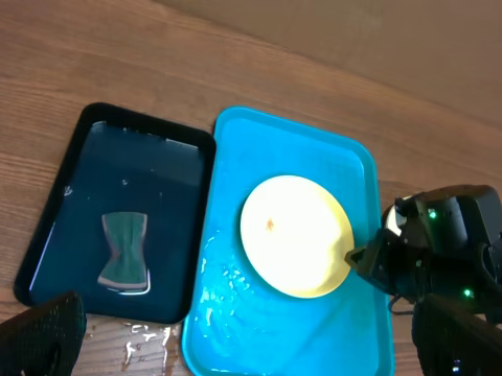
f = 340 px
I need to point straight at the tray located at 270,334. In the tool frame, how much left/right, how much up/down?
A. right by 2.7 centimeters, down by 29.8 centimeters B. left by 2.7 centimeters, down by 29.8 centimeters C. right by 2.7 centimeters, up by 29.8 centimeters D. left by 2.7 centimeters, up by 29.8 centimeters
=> A.
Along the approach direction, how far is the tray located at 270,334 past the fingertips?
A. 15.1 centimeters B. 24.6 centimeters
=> B.
